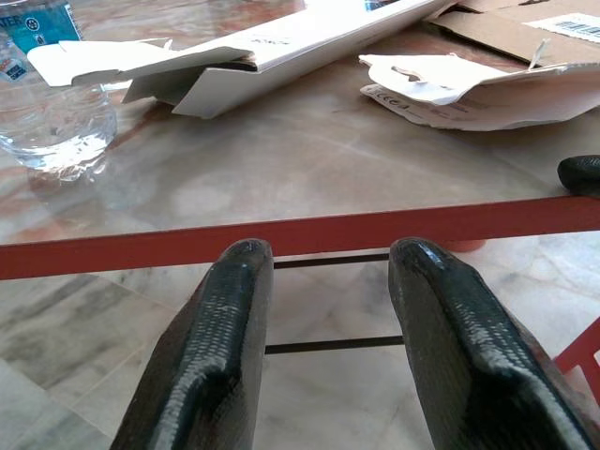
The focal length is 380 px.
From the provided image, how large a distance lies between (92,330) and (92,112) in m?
1.041

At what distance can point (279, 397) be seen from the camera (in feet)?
2.803

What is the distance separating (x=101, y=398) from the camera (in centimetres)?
87.5

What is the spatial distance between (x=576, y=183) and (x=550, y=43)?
0.150 metres

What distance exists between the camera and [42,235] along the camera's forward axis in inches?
5.92

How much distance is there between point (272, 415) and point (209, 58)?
2.704 feet

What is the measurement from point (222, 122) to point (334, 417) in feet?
2.532

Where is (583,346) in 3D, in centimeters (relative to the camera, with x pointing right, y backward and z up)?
(55.0, -74.0, -23.7)

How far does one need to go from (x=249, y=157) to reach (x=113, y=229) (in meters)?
0.067

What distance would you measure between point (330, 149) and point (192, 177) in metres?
0.065

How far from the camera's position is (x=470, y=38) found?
27.2 centimetres

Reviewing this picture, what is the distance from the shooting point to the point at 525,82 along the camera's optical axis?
6.01 inches

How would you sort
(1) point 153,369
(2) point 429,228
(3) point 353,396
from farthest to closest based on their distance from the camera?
(3) point 353,396, (2) point 429,228, (1) point 153,369

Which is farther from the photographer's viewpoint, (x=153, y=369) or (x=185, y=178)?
(x=185, y=178)

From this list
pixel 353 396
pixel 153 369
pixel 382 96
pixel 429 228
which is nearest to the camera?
pixel 153 369

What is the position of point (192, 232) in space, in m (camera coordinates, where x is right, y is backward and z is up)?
(-0.043, -0.147, -0.003)

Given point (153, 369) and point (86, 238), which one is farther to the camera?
point (86, 238)

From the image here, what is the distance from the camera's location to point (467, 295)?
0.215ft

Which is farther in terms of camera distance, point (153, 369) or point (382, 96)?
point (382, 96)

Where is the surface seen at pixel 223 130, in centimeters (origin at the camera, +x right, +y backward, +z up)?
(-4.2, -20.2, 5.0)

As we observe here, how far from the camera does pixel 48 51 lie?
6.18 inches

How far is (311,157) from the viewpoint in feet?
0.574

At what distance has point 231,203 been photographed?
0.506 ft
